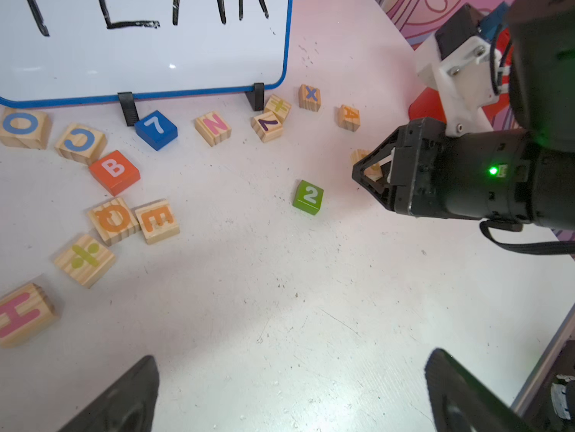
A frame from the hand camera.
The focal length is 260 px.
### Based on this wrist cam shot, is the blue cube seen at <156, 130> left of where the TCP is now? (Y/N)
Y

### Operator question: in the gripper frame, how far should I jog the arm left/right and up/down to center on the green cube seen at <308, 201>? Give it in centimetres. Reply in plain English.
The sideways and vertical offset from the gripper's axis to the green cube seen at <308, 201> is 3.1 centimeters right and 2.3 centimeters down.

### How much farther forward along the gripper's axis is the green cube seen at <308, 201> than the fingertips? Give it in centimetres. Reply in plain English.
The fingertips would draw level with the green cube seen at <308, 201> after a forward move of 21.4 centimeters.

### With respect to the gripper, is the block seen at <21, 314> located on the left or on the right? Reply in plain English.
Relative to the gripper, the block seen at <21, 314> is on the left.

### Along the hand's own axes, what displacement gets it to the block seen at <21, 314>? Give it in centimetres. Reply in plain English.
The fingertips will meet the block seen at <21, 314> after a gripper-frame move of 18.1 centimeters left, 4.5 centimeters down and 7.1 centimeters forward.

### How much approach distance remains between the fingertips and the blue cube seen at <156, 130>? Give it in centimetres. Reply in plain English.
Along the tool axis, the blue cube seen at <156, 130> sits beyond the tool tip by 21.8 centimeters.

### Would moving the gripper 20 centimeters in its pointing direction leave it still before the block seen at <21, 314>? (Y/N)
N

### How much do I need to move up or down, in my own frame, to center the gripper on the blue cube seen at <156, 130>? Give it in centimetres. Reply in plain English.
The gripper's vertical error to the blue cube seen at <156, 130>, expressed in its own frame, is 4.9 centimeters up.

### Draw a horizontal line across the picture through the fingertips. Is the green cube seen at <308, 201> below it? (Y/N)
N.

